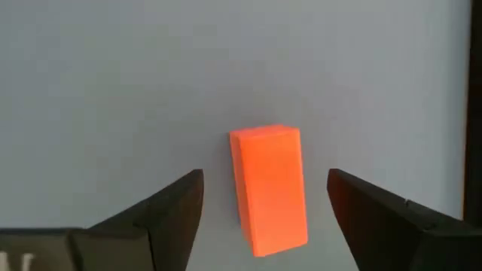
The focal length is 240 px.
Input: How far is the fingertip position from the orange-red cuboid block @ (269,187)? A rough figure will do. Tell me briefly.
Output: Roughly 1 centimeter.
